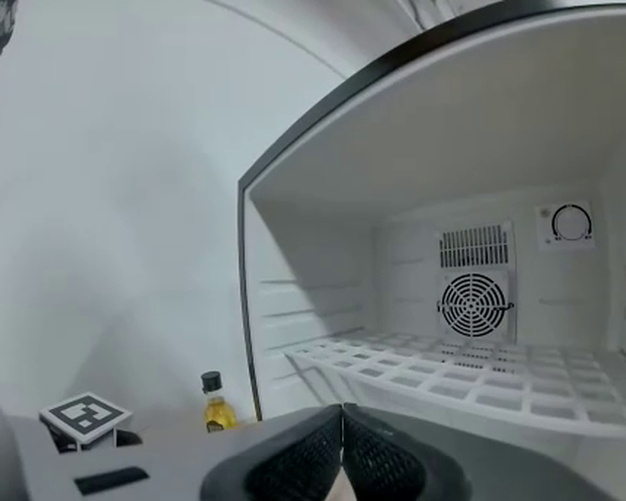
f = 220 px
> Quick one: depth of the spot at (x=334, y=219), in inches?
12.1in.
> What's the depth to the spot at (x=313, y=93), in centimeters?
82.3cm.
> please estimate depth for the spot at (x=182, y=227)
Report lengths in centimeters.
47.4cm.
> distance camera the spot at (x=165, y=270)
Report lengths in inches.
17.1in.
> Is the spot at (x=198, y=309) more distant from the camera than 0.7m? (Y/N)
N.
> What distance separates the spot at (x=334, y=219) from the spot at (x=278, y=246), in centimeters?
9.0cm.
